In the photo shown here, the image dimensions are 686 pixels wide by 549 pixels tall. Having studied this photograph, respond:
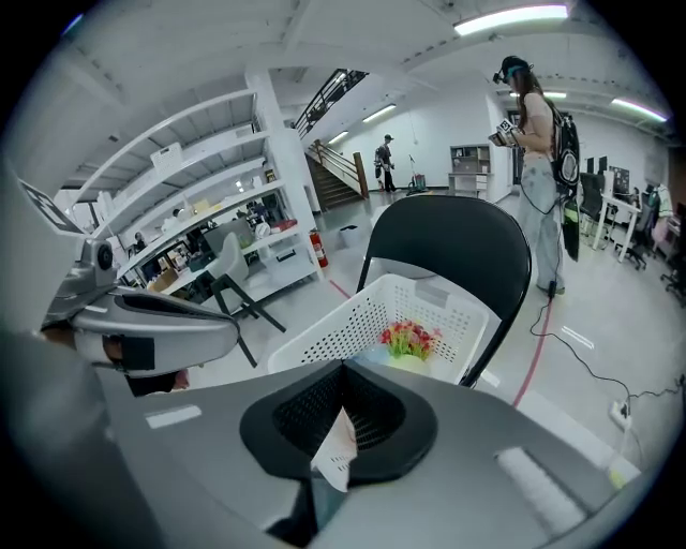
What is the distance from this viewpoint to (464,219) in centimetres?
27.9

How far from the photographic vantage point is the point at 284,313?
1.379 m

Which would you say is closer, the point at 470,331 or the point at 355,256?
the point at 470,331

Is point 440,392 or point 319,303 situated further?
point 319,303

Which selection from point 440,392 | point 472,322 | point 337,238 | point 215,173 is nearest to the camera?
point 440,392

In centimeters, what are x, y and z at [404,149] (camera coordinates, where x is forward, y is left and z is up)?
(347.0, -162.8, 346.4)

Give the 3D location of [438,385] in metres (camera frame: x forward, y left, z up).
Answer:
(0.068, -0.050, -0.055)

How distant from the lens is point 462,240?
287mm

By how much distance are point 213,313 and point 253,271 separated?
70.31 inches

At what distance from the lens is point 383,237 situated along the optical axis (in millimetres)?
478

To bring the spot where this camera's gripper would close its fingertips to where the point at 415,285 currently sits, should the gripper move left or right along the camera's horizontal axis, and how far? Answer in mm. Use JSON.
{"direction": "right", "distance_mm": 173}

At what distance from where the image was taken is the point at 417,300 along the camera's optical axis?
364 millimetres

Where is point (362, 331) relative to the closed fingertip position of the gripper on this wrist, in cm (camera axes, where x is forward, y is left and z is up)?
(30.6, -5.8, -8.5)

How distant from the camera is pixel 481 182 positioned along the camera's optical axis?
225.1 cm

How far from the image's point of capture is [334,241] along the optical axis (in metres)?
2.310

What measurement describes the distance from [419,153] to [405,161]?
0.474 meters

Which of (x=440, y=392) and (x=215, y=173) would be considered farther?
(x=215, y=173)

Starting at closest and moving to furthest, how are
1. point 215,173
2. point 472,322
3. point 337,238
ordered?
point 472,322, point 215,173, point 337,238

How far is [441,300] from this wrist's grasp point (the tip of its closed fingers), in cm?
29.5

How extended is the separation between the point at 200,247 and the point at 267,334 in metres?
1.031

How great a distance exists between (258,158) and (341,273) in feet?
5.018

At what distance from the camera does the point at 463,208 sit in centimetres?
27.8

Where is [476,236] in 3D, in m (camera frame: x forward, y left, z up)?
(0.261, -0.263, 0.085)

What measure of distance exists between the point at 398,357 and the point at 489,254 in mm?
275

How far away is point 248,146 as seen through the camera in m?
1.004

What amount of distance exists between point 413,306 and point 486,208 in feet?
0.887

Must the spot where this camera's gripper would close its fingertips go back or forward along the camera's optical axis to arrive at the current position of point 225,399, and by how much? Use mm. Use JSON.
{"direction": "back", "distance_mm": 46}
